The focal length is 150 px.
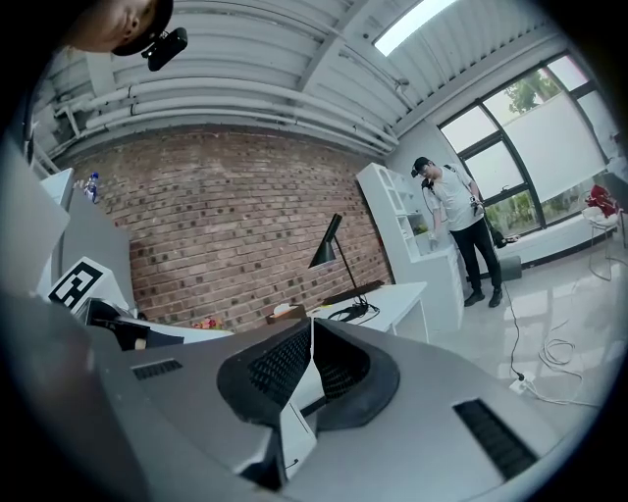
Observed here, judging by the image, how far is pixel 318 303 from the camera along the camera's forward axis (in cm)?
106.3

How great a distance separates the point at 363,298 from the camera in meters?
0.907

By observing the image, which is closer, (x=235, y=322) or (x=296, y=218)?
(x=235, y=322)

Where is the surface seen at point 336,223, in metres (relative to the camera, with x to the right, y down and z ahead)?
(0.104, -0.131, 0.733)

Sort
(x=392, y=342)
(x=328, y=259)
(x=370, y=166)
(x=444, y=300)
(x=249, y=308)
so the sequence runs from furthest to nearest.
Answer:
1. (x=370, y=166)
2. (x=444, y=300)
3. (x=249, y=308)
4. (x=328, y=259)
5. (x=392, y=342)

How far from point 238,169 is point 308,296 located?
3.661 ft

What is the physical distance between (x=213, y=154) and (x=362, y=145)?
2008 millimetres

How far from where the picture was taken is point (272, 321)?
73.0cm

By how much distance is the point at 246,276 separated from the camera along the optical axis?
0.866 meters

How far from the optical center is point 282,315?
0.749 meters

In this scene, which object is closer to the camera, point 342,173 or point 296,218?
point 296,218

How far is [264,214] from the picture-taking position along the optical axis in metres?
1.028

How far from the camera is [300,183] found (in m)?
1.271

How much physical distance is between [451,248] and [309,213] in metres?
1.441

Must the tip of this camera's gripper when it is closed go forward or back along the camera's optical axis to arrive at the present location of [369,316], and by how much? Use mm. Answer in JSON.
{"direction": "forward", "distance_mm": 517}

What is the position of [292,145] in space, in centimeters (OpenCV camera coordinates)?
(-23.5, -108.5, 136.2)

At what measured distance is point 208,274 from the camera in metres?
0.754

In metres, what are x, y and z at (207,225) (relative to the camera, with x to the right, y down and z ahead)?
(-0.681, -0.152, 0.812)

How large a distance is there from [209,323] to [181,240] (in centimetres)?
52.2

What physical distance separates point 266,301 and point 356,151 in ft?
7.704

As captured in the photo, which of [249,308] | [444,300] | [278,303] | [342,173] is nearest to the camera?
[249,308]

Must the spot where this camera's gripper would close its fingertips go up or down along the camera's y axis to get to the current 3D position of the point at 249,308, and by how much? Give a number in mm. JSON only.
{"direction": "down", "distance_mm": 308}

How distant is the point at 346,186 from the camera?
5.240 feet

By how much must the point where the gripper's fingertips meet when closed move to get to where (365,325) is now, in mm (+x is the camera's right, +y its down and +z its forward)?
(213, 260, 449)

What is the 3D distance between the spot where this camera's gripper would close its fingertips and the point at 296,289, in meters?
0.937

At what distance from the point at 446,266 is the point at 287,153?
181.5 centimetres
